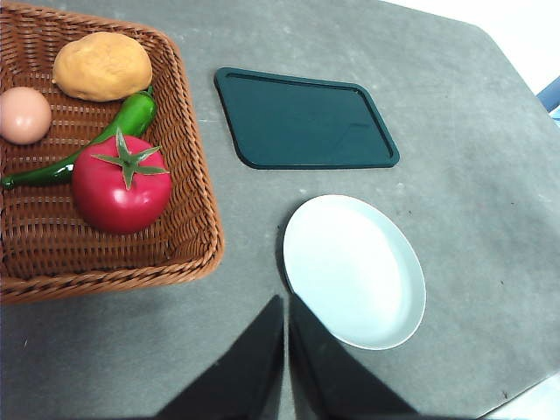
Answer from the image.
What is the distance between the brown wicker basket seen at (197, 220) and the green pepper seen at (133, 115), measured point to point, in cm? Approx. 13.2 cm.
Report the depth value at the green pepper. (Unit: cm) Approx. 39.8 cm.
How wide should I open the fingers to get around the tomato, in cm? Approx. 7.9 cm.
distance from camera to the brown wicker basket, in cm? Approx. 35.8 cm.
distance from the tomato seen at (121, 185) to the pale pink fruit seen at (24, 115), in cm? Approx. 11.9 cm.
